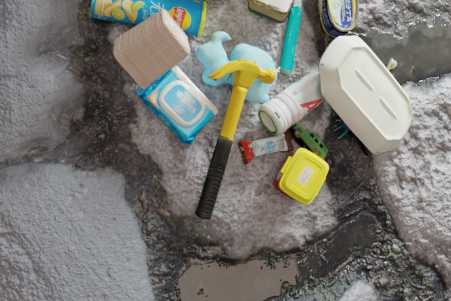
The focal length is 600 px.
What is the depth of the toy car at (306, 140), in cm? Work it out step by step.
Opposite edges: (289, 129), (327, 151)
True size ≈ 8.7 cm
Size in the image = √((327 - 289)² + (151 - 129)²) = 44 px
Distance = focal length · true size / size in the image = 600 · 8.7 / 44 = 118.6 cm
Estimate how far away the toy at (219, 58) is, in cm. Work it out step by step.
Opposite edges: (195, 50), (273, 83)
True size ≈ 16.3 cm
Size in the image = √((273 - 195)² + (83 - 50)²) = 85 px
Distance = focal length · true size / size in the image = 600 · 16.3 / 85 = 115.1 cm
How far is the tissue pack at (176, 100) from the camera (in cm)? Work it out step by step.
Opposite edges: (140, 88), (192, 143)
True size ≈ 14.0 cm
Size in the image = √((192 - 140)² + (143 - 88)²) = 76 px
Distance = focal length · true size / size in the image = 600 · 14.0 / 76 = 110.5 cm
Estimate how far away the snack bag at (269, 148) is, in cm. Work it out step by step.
Opposite edges: (240, 153), (291, 138)
True size ≈ 10.2 cm
Size in the image = √((291 - 240)² + (153 - 138)²) = 53 px
Distance = focal length · true size / size in the image = 600 · 10.2 / 53 = 115.5 cm
